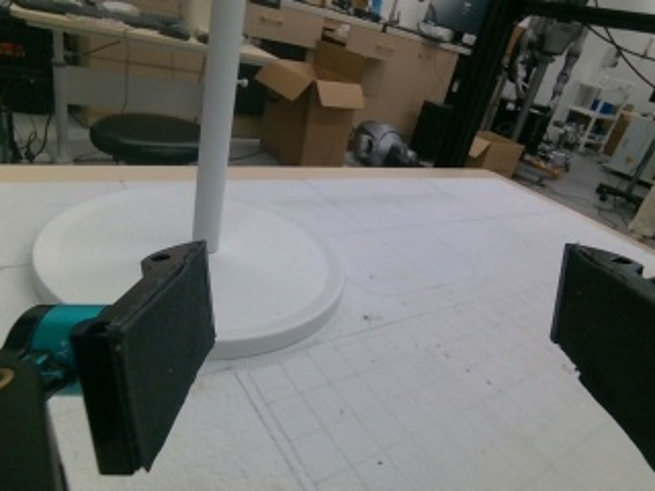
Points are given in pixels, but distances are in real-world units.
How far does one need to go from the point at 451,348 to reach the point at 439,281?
9.0 centimetres

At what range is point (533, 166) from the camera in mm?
3600

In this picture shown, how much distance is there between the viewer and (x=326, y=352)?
27.1 centimetres

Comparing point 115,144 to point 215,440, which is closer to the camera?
point 215,440

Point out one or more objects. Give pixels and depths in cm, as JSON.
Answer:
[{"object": "white stand", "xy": [265, 279], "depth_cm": 31.0}]

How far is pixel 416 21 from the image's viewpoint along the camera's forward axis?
3444 mm

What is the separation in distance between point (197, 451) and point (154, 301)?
0.492ft

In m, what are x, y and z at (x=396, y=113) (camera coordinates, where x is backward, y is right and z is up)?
(-3.181, 0.496, 0.951)

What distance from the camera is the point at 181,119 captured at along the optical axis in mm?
1382

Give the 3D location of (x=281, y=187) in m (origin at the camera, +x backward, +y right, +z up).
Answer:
(-0.498, -0.051, 0.065)

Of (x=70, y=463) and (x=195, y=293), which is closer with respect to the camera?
(x=195, y=293)

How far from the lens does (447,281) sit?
1.265 ft

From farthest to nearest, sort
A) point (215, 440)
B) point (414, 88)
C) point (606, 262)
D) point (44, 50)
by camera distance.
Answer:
1. point (414, 88)
2. point (44, 50)
3. point (215, 440)
4. point (606, 262)

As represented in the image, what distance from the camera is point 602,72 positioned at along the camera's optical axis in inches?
181.72

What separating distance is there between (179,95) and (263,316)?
1.938m

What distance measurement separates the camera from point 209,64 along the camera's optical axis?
0.869ft

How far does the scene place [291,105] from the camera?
7.676 feet

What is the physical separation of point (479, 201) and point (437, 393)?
16.17 inches
